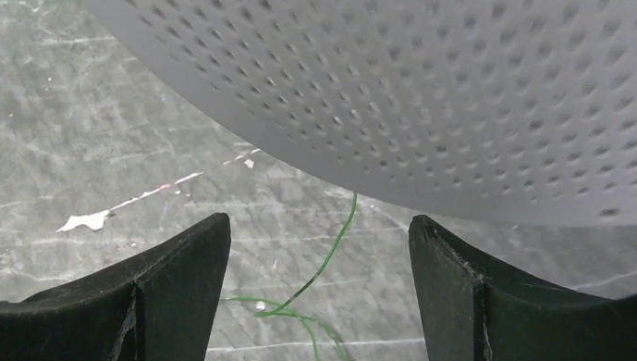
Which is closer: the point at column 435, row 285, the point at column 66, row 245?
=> The point at column 435, row 285, by the look of it.
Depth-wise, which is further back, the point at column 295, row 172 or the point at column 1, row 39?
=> My answer is the point at column 1, row 39.
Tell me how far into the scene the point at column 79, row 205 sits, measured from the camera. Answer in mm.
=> Depth: 322 mm.
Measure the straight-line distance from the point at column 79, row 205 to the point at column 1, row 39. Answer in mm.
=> Roughly 209 mm.
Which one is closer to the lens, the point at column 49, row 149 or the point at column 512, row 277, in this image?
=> Pretty sure it's the point at column 512, row 277.
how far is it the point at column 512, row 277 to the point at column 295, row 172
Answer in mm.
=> ~255 mm
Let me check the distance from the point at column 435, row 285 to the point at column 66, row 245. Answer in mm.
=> roughly 300 mm
